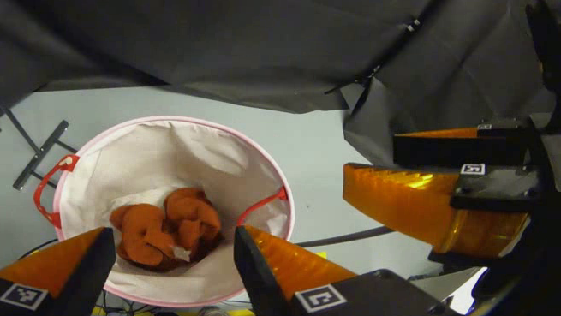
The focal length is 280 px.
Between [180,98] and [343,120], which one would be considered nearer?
[180,98]

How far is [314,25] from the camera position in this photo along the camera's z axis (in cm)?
76.2

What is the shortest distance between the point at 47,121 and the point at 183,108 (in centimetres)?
54.1

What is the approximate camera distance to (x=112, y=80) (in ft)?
2.52

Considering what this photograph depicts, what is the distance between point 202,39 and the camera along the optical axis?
69.0 cm

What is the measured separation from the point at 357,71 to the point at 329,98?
0.25 m

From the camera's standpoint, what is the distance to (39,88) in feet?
2.26

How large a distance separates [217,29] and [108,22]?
0.31m

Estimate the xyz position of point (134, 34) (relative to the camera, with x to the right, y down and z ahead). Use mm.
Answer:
(-381, -379, 589)

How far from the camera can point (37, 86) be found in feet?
2.10

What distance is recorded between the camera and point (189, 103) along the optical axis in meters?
0.99

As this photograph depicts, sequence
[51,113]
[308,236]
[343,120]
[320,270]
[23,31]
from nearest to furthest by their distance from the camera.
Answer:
[320,270]
[23,31]
[51,113]
[308,236]
[343,120]

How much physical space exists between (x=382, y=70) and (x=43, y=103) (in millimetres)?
1486

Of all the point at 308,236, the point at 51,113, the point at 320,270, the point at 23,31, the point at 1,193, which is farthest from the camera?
the point at 308,236

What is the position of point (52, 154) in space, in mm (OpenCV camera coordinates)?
(-764, 24, 703)

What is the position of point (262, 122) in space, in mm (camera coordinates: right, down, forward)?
(-75, -167, 1154)

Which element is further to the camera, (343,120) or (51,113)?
(343,120)

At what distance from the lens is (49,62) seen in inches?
22.05

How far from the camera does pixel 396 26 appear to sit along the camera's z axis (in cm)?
87.6

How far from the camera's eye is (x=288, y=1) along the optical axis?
2.103 feet

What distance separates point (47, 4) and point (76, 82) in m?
0.39

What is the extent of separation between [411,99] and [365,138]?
0.30 metres

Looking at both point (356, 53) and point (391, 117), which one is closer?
point (356, 53)
